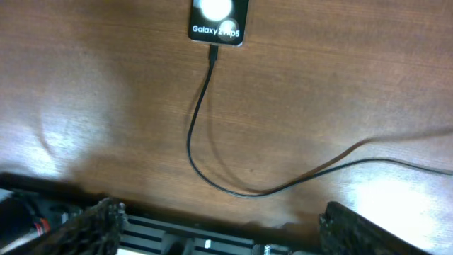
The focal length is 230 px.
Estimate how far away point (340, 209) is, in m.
0.083
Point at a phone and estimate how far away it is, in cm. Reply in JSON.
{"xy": [217, 20], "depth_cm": 28.6}
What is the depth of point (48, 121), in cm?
35.1
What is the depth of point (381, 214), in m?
0.298
